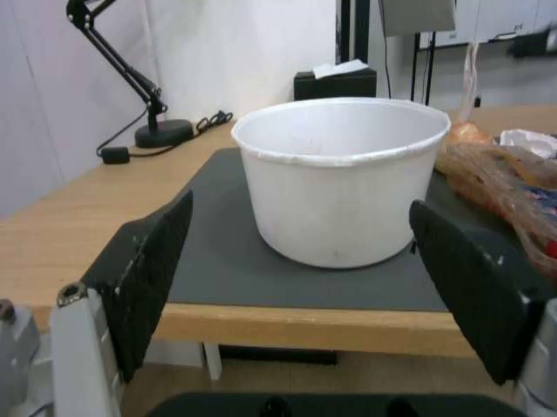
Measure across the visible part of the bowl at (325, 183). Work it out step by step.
Actual size ≈ 17.1 cm
Endpoints: (247, 183), (428, 183)
Apparent size = 428 - 247 = 181 px
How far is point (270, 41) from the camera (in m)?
0.809
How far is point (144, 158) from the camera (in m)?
0.596
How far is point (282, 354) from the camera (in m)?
1.158
